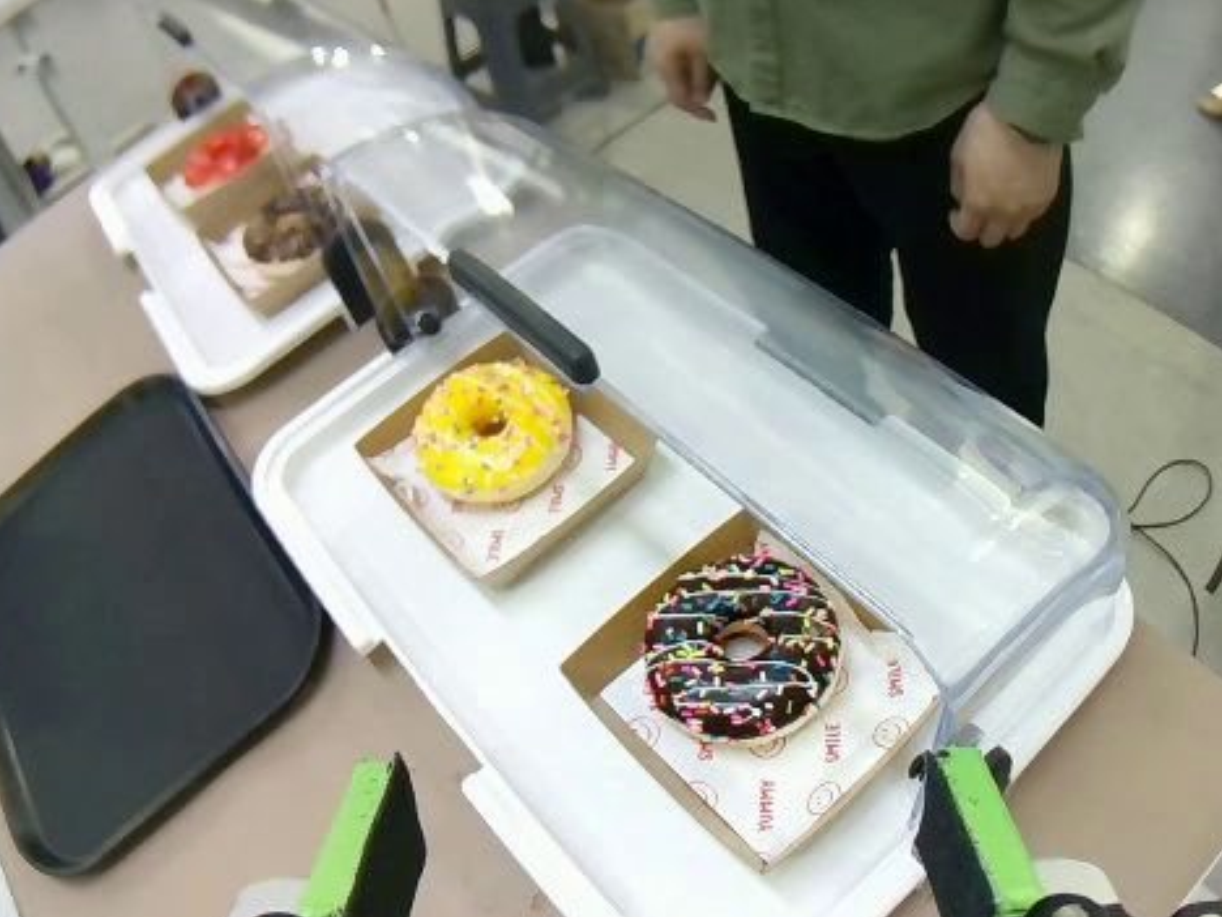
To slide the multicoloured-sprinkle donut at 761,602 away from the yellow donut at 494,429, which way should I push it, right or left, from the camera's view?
Right.
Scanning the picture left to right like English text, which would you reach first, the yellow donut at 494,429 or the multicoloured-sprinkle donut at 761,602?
The yellow donut.
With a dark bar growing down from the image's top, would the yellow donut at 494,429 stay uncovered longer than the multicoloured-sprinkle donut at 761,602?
No.
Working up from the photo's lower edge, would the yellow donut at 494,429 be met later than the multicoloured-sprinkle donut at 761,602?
Yes.
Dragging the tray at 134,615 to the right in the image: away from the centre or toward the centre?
Toward the centre.
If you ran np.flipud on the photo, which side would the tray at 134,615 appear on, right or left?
Left.
